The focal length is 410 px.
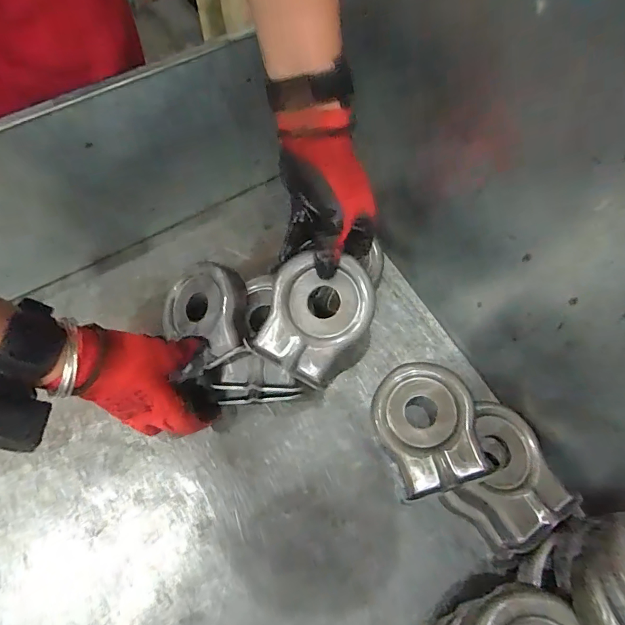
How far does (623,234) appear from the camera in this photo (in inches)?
9.08

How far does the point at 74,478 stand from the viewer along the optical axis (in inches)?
15.89

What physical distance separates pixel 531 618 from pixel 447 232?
0.298 metres

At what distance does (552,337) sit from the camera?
12.85 inches

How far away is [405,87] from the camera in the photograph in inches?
13.01

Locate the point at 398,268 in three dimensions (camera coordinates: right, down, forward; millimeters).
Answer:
(104, -54, 497)

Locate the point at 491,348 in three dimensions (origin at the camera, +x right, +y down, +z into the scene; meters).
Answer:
(0.175, 0.035, 0.402)

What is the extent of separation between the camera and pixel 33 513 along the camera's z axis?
1.286ft

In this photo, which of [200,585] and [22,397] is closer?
[22,397]

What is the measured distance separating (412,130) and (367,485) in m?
0.333

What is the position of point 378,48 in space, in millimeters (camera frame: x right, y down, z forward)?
(52, -210, 327)

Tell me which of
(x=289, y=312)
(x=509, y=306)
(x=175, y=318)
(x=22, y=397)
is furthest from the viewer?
(x=175, y=318)

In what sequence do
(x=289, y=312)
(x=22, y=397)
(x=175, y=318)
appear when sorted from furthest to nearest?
(x=175, y=318) > (x=289, y=312) > (x=22, y=397)

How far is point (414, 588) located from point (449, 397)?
174mm

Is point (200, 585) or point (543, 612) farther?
point (200, 585)

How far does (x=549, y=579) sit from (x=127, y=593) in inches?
14.07

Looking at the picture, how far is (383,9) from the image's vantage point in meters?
0.302

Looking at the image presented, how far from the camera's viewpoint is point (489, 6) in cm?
23.1

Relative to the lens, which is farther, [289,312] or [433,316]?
[433,316]

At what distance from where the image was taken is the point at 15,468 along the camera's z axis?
1.329 ft

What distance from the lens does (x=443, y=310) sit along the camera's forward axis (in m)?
0.443

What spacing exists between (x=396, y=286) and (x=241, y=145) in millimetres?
237
